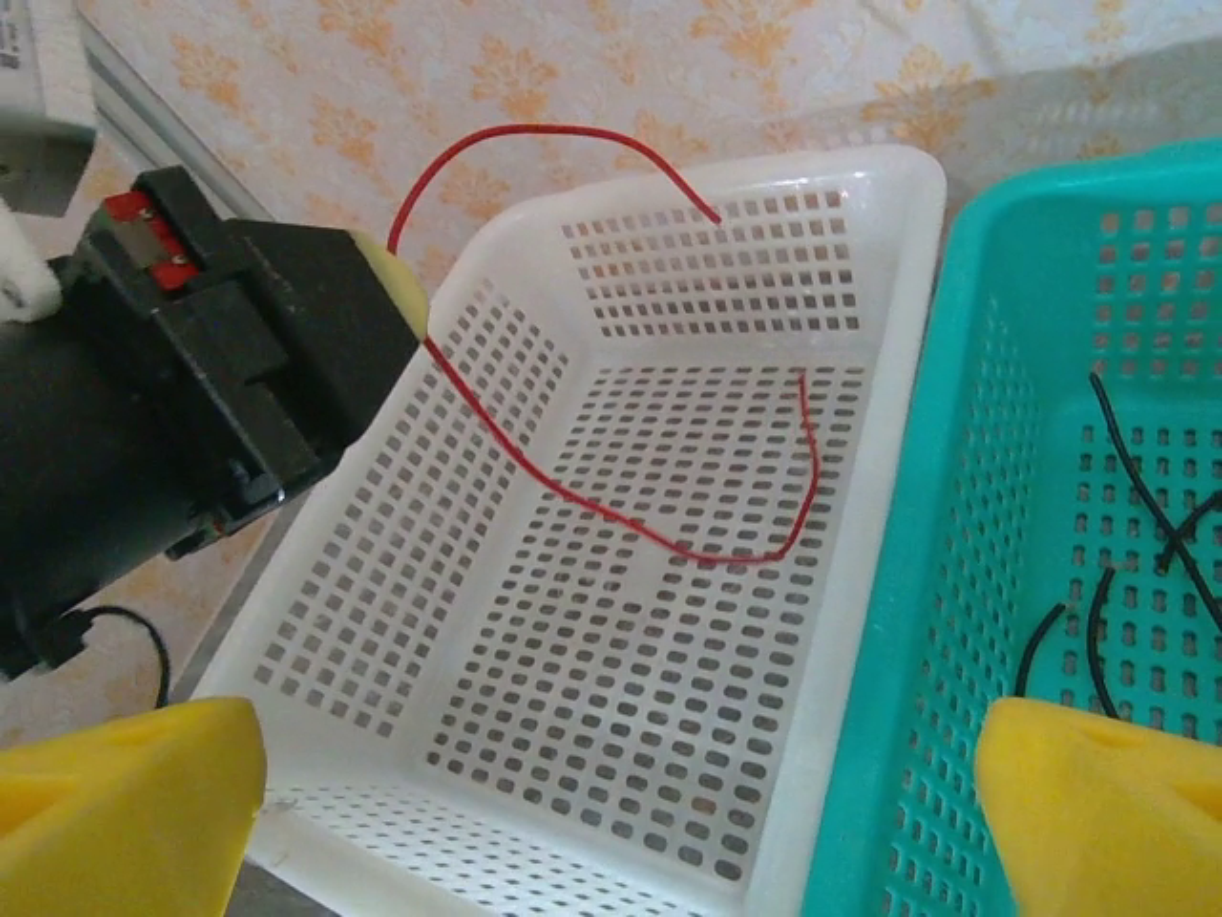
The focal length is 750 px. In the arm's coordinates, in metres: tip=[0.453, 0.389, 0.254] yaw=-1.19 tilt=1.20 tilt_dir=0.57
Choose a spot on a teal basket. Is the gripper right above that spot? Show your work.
Teal basket: at (898, 631)
Where the gripper would land: (841, 899)
Offset right in the picture ≈ 0.028 m
Offset up in the picture ≈ 0.064 m
Picture right, in the arm's axes = (cos(yaw), sin(yaw)) = (cos(-1.19), sin(-1.19)) = (0.372, -0.928)
Picture up, in the arm's axes = (-sin(yaw), cos(yaw)) = (0.928, 0.372)
Move = offset right × picture right + offset up × picture up = 0.028 × (0.372, -0.928) + 0.064 × (0.928, 0.372) = (0.070, -0.002) m
Goal = tip + move = (0.453, 0.389) + (0.070, -0.002) = (0.523, 0.387) m
Distance to move = √(0.070² + (-0.002)²) = 0.070 m
Lined up (within 0.02 m)? 0.070 ≥ 0.02, so no
